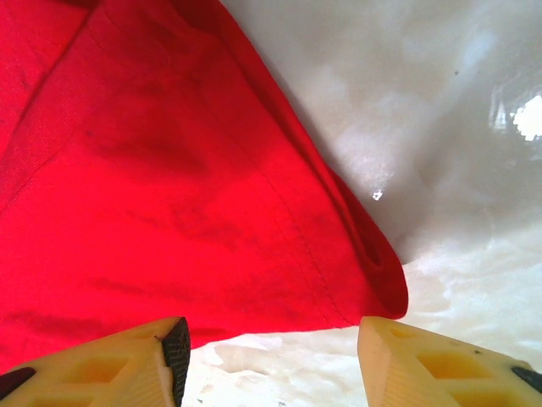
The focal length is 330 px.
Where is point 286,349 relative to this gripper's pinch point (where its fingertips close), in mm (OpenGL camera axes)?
(7, -34, -69)

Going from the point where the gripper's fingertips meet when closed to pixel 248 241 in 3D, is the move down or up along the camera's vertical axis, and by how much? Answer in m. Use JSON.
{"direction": "up", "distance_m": 0.023}

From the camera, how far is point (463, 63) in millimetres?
74

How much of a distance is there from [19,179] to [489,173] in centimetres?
17.3

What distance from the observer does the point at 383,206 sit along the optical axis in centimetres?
10.1

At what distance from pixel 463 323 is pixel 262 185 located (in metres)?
0.086

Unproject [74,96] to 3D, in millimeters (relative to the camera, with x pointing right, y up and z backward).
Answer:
(-65, 37, -109)

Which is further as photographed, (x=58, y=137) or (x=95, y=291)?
(x=95, y=291)

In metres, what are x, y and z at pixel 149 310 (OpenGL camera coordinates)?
(-0.060, -0.051, -0.163)

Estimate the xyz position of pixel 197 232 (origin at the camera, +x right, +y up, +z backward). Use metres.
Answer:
(-0.028, -0.010, -0.126)

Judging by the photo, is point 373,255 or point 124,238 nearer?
point 373,255

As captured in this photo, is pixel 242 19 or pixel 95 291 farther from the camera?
pixel 95 291

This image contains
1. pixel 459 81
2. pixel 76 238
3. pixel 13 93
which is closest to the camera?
pixel 459 81

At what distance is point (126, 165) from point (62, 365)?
0.232ft

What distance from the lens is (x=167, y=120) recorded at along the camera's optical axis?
10.5 cm

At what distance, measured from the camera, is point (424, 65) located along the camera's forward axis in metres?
0.077

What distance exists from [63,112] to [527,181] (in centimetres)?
14.3

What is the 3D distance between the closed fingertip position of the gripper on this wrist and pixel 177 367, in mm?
27

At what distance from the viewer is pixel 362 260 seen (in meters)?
0.107

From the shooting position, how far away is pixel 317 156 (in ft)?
0.319

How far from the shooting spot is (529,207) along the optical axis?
0.087 metres

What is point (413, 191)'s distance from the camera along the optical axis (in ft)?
0.312

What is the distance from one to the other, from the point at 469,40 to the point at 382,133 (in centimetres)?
2.8

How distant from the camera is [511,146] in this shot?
0.264ft

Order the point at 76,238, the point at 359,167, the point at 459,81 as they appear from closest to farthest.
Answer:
the point at 459,81 < the point at 359,167 < the point at 76,238

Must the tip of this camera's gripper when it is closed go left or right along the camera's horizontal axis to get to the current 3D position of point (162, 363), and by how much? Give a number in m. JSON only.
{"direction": "left", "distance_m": 0.025}

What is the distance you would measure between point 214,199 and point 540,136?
0.092 m
